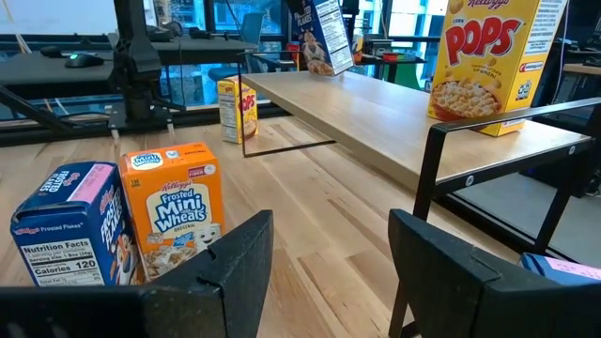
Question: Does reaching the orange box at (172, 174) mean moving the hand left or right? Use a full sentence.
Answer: The orange box at (172, 174) is positioned to the gripper's left.

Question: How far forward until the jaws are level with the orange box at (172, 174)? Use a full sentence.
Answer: The fingertips would come level with the orange box at (172, 174) after a forward move of 5.3 inches.

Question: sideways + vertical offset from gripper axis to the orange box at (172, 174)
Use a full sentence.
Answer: Aligning the claw with the orange box at (172, 174) in the end effector's frame takes 4.7 inches left and 1.3 inches down.

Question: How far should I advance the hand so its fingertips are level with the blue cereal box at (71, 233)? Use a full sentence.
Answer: Ignoring sideways offset, the blue cereal box at (71, 233) is ahead of the fingertips along the tool axis by 2.6 inches.

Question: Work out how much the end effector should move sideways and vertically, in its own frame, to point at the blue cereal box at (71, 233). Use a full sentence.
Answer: To line the gripper up with the blue cereal box at (71, 233) in its own frame, it should move 6.2 inches left and 1.9 inches down.

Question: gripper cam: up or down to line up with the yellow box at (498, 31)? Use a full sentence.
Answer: Per the wrist feed, pointing the jaws at the yellow box at (498, 31) needs a move up.

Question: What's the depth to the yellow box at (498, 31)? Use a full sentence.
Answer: From where the picture was taken, the yellow box at (498, 31) is about 9.1 inches away.

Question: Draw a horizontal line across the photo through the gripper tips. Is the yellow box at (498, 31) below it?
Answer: No.

